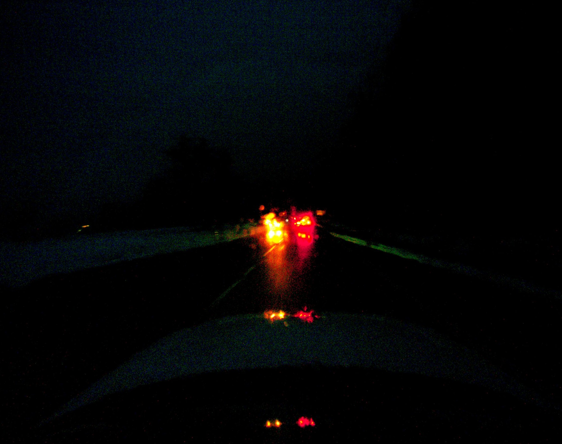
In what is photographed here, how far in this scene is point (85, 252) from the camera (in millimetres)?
13033

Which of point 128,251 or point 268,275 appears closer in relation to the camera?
point 268,275

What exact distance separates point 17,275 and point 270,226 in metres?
31.6

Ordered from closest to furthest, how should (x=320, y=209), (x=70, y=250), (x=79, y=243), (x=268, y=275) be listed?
(x=268, y=275) → (x=70, y=250) → (x=79, y=243) → (x=320, y=209)

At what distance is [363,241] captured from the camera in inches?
544

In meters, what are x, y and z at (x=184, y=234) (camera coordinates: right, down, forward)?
(-8.99, 1.10, 24.04)

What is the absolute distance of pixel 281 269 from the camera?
297 inches

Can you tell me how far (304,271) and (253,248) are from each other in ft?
22.9

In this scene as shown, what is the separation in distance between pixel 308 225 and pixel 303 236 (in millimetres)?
1635

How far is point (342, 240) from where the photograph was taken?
16531mm

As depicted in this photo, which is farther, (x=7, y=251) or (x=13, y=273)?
(x=7, y=251)

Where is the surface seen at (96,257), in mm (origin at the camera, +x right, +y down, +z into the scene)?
(-8823, 1686, 12615)

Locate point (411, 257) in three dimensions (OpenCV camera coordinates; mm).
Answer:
(4823, 1284, 8680)

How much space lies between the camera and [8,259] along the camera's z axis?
12442 mm

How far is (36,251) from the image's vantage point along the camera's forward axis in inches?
622

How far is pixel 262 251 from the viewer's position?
40.8ft

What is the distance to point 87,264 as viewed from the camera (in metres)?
11.4

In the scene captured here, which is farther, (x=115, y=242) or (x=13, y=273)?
(x=115, y=242)

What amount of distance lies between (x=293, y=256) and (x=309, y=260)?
1315 millimetres

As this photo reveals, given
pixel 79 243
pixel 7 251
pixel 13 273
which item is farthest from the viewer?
pixel 79 243

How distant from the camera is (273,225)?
130 ft

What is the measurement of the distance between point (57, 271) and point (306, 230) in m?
26.7

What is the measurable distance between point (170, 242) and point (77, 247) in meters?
5.58
